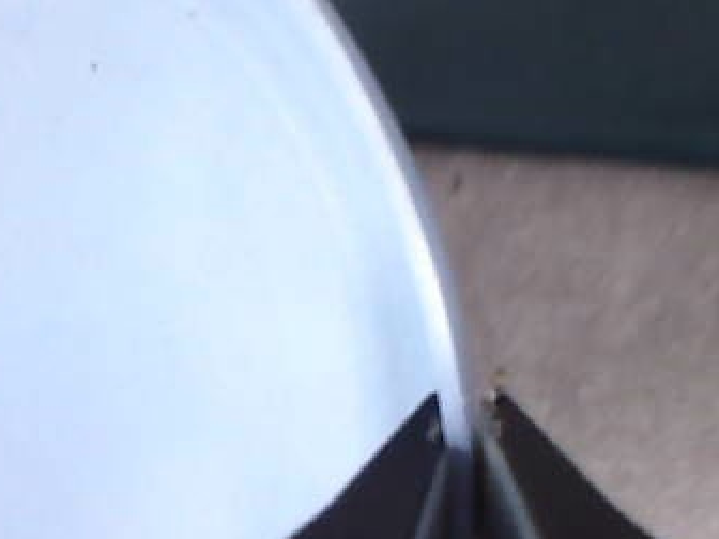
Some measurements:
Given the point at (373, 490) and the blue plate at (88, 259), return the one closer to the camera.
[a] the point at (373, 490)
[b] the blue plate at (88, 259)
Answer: a
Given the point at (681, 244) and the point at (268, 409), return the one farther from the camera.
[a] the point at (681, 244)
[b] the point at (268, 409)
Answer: a
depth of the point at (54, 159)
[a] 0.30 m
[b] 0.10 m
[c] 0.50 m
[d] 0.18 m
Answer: d
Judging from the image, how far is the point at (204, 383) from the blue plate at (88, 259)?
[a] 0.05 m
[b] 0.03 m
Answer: b
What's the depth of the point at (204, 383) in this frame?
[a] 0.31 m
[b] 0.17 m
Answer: b
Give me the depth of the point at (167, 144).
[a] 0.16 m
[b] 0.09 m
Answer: a
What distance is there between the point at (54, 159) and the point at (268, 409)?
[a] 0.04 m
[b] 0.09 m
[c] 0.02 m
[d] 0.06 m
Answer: d
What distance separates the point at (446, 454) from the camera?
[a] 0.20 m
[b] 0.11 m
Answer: b
